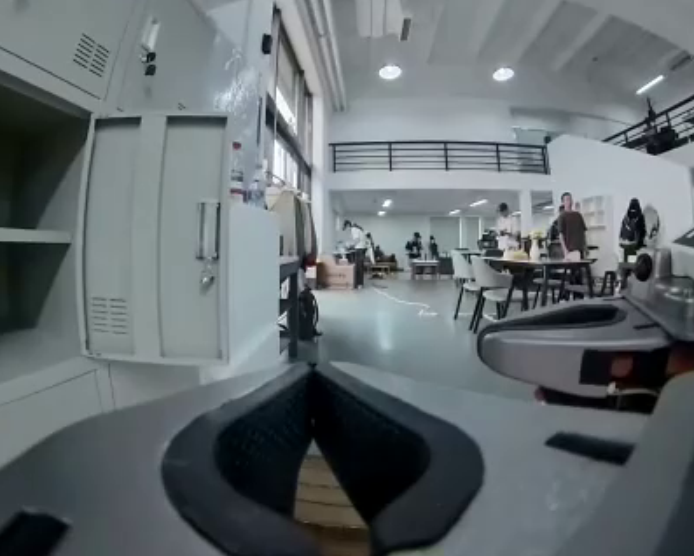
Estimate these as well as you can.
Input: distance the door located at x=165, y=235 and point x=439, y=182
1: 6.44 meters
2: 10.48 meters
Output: 1: 6.44 meters
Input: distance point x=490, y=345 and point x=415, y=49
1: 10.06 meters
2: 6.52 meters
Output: 2: 6.52 meters
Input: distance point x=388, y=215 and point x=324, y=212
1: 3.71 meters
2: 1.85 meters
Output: 2: 1.85 meters
